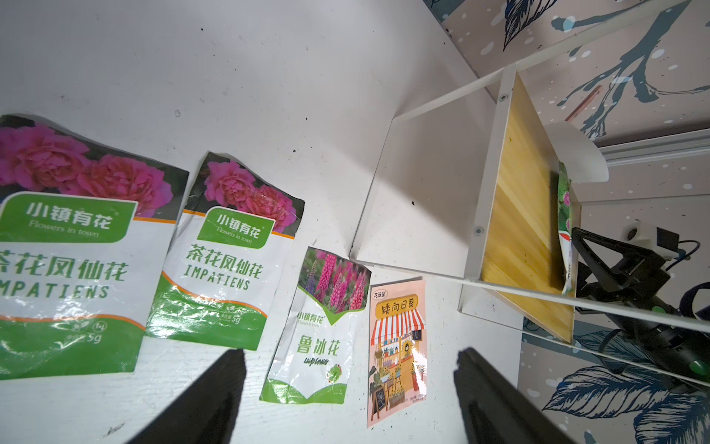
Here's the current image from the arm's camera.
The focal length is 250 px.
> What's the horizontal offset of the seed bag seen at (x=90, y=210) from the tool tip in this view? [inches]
7.1 left
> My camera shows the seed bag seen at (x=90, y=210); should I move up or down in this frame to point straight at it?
up
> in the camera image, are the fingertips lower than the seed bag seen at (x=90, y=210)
yes
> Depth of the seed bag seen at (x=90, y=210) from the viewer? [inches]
6.8
